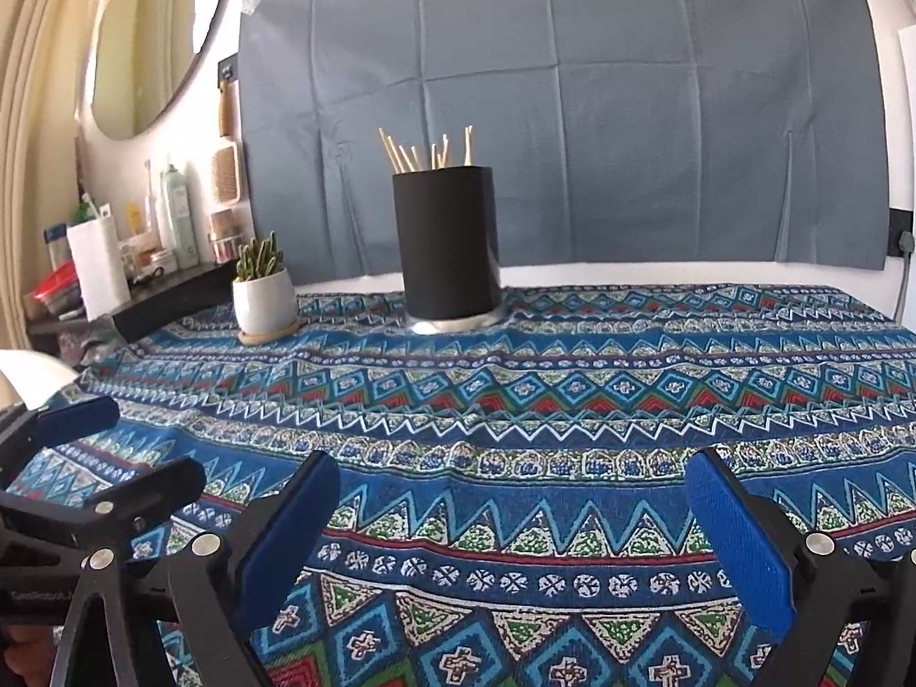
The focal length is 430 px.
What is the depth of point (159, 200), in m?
0.65
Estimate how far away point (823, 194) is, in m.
0.53
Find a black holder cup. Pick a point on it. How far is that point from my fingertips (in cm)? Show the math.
Where the fingertips would meet: pixel (511, 451), depth ≈ 12.9 cm
Black holder cup: pixel (447, 207), depth ≈ 39.9 cm
Forward = object depth − fingertip depth = 39.9 − 12.9 = 27.0 cm
Right of the fingertips ≈ -5.9 cm
Down from the fingertips ≈ -15.8 cm
Total distance = √(forward² + right² + down²) = √(27.0² + (-5.9)² + (-15.8)²) = 31.8 cm
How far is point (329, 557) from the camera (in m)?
0.16
